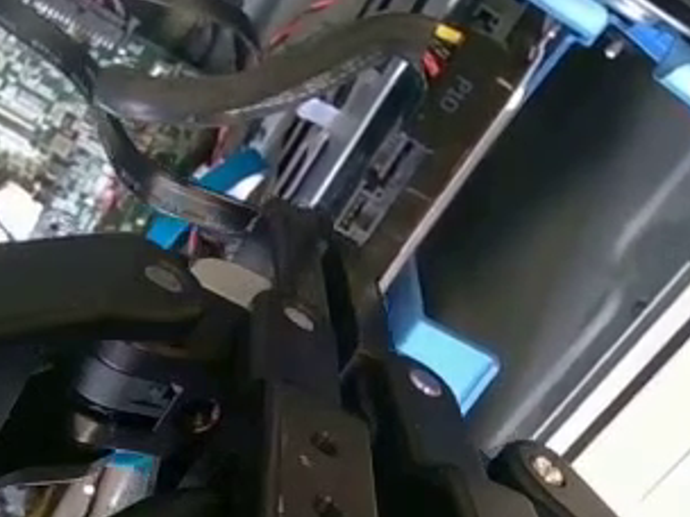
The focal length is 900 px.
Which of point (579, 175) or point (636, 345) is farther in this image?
point (579, 175)

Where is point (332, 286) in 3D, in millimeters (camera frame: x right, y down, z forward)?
(-2, 5, 154)

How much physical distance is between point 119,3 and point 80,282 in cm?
21.5

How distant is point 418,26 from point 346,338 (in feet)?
0.204

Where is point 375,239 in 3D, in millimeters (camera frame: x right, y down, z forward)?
(6, -4, 192)

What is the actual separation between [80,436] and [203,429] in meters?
0.017

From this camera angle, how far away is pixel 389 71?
190mm

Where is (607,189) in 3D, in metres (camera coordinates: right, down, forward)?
(0.067, -0.018, 0.238)

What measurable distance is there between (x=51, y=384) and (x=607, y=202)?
0.167 m

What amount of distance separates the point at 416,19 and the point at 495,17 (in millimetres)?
16

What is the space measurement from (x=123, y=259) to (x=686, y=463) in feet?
1.149

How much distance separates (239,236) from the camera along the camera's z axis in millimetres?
155

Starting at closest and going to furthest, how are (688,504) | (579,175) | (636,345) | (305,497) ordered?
(305,497)
(636,345)
(579,175)
(688,504)

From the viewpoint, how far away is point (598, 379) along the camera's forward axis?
19.4 cm

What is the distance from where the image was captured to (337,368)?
115mm

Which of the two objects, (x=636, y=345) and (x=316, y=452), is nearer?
(x=316, y=452)

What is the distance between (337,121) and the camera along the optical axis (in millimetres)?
218

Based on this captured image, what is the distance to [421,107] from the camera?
0.180 meters

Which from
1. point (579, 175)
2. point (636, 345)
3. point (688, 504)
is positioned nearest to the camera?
point (636, 345)

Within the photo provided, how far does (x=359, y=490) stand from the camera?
0.301 feet

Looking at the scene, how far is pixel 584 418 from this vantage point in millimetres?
195

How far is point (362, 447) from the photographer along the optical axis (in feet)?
0.325
